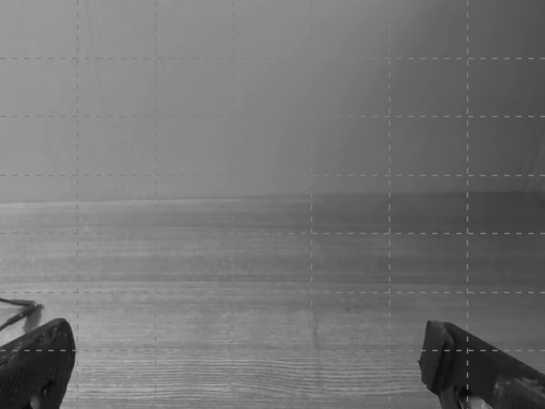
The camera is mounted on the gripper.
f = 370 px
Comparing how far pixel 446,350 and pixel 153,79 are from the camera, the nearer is pixel 446,350.
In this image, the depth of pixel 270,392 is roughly 11.5 in.
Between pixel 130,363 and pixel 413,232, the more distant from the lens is pixel 413,232.
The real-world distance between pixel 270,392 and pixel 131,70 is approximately 18.7 in.
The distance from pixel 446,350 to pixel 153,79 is 21.8 in.
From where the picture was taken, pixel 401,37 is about 21.5 in away.
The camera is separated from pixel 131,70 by 21.1 in.
